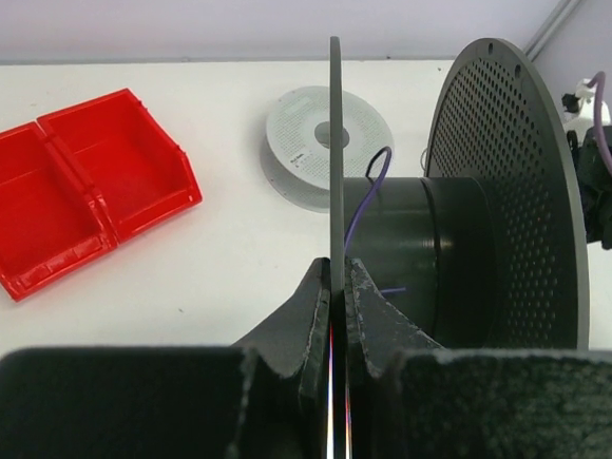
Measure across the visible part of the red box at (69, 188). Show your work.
Actual size: about 18.0 cm
Edge pixels: (33, 122), (104, 252)
Size in the image = sqrt((104 - 33)^2 + (252 - 122)^2) = 148 px
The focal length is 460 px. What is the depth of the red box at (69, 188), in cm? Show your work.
Distance from the camera = focal length * actual size / size in the image = 460 * 18.0 / 148 = 55.9 cm
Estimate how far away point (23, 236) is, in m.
0.555
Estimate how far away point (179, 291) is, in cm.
57.9
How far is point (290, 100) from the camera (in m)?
0.700
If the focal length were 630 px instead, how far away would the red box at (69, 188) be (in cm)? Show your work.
Distance from the camera = focal length * actual size / size in the image = 630 * 18.0 / 148 = 76.6 cm
